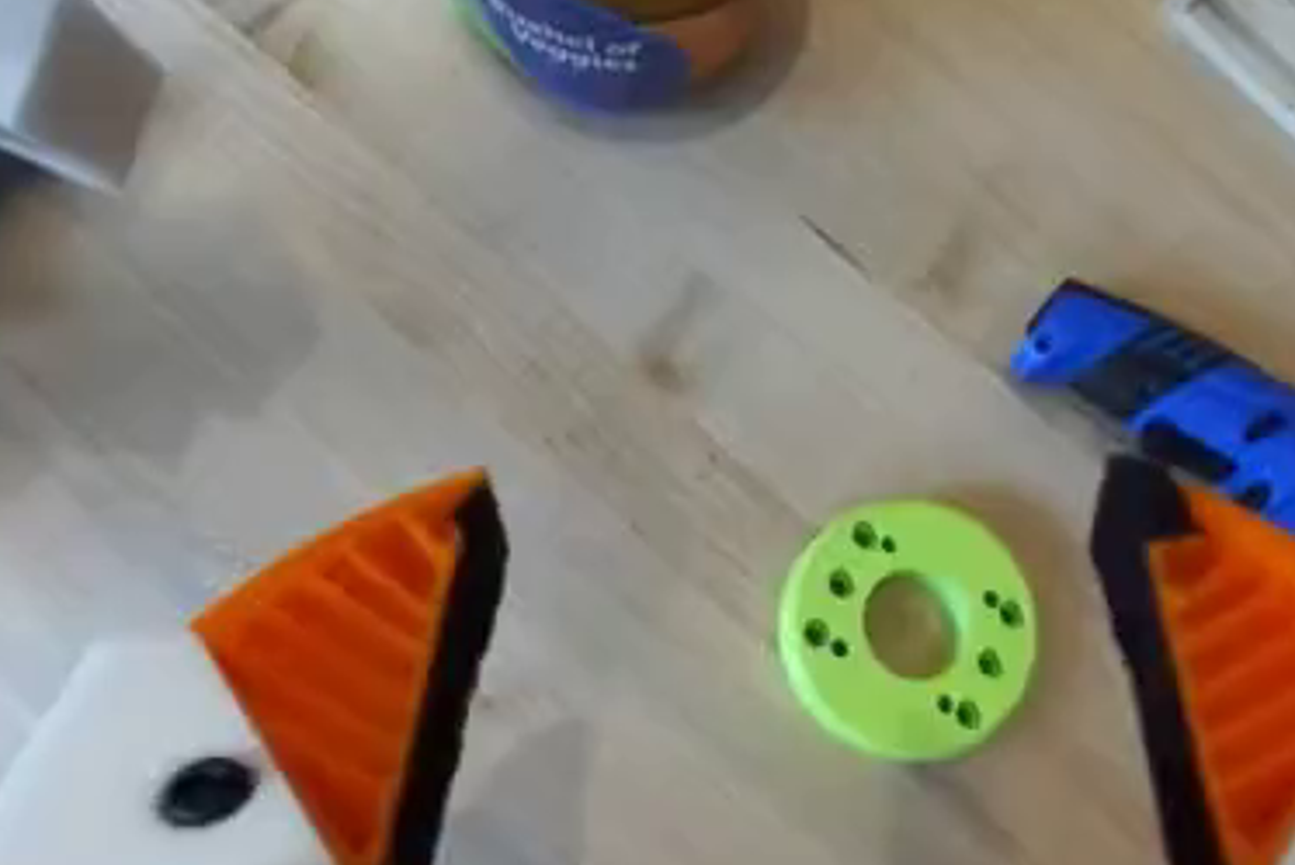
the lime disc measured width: 3.5 inches.
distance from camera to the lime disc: 17.3 inches.
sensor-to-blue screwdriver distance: 17.8 inches.
